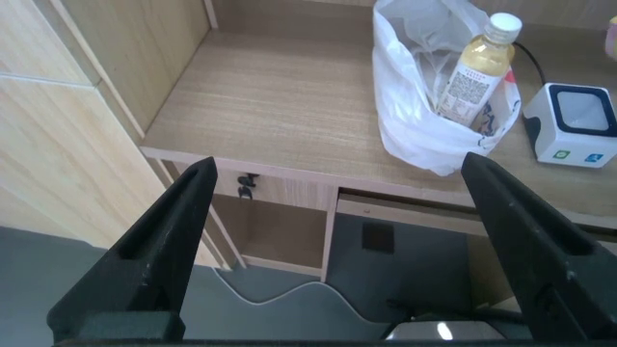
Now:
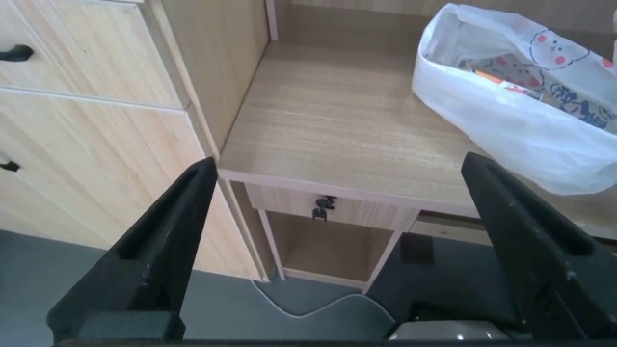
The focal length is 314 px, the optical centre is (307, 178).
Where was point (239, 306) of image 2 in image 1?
[200, 293]
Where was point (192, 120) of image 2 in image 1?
[104, 96]
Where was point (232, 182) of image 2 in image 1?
[164, 161]
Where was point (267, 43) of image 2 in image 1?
[207, 31]
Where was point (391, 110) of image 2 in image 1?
[317, 93]
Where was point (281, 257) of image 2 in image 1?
[236, 244]
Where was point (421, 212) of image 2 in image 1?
[340, 190]
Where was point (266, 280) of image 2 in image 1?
[227, 269]
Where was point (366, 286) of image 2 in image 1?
[322, 273]
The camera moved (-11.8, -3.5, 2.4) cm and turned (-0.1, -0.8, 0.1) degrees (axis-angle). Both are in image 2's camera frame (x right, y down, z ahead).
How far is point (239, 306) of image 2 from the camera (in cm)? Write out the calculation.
In image 1: (200, 293)
Lens distortion: small
Without the rotation = (200, 293) rotated by (0.1, 0.8, -0.1) degrees = (205, 292)
Parallax in x = 205 - 239 = -34 px
Pixels from centre = 205 - 307 = -102 px
Depth = (focal length * move right - pixels from centre * move ahead) / parallax = (314 * (-11.8) - (-102) * 2.4) / (-34) = (-3705.2 - (-244.8)) / (-34) = -3460.4 / (-34) = 101.8 cm
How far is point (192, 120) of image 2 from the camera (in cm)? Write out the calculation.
In image 1: (104, 96)
Lens distortion: small
Without the rotation = (104, 96) rotated by (0.1, 0.8, -0.1) degrees = (110, 96)
Parallax in x = 110 - 192 = -82 px
Pixels from centre = 110 - 307 = -197 px
Depth = (focal length * move right - pixels from centre * move ahead) / parallax = (314 * (-11.8) - (-197) * 2.4) / (-82) = (-3705.2 - (-472.8)) / (-82) = -3232.4 / (-82) = 39.4 cm
